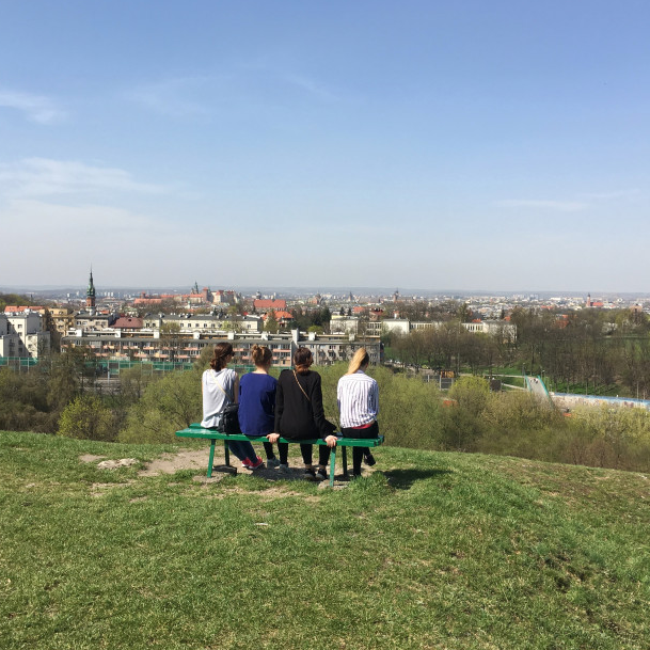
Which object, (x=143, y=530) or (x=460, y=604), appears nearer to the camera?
(x=460, y=604)

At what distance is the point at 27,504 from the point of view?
7.08 metres

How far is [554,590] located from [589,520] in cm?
346

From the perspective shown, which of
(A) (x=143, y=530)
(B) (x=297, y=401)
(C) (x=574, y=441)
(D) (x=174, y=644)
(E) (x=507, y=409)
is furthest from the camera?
(E) (x=507, y=409)

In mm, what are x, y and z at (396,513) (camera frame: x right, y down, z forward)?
(814, 2154, 6918)

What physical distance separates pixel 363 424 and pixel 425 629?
11.6ft

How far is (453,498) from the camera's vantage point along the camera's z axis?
7.35 meters

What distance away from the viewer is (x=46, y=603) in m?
4.80

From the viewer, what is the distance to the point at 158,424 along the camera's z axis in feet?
86.6

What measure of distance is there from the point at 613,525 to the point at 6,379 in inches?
1678

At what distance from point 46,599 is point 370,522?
128 inches

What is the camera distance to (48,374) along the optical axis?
48.4m

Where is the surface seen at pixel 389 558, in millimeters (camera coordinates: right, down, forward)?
(617, 2254, 5852)

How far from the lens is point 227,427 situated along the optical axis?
8.55 m

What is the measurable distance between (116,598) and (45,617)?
527mm

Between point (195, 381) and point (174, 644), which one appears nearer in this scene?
point (174, 644)

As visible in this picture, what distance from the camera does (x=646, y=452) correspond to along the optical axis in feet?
81.9

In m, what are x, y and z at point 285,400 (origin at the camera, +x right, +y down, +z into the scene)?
(-0.53, 1.03, 8.19)

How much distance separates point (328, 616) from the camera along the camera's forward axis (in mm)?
4797

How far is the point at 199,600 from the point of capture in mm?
4900

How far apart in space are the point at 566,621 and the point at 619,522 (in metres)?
4.29

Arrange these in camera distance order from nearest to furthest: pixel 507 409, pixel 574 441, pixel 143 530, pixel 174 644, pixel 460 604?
pixel 174 644 < pixel 460 604 < pixel 143 530 < pixel 574 441 < pixel 507 409

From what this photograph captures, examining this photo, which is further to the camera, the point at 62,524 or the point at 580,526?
the point at 580,526
